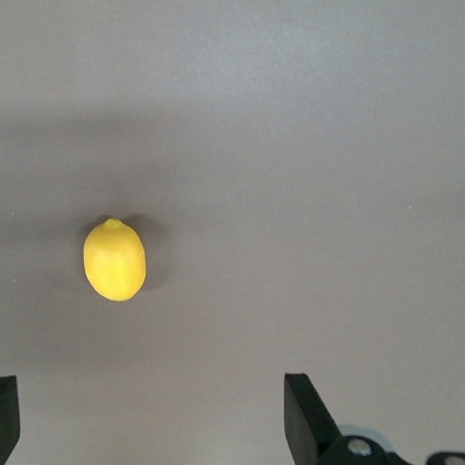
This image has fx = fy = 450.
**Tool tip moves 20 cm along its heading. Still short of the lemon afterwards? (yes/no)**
yes

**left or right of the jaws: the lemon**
left

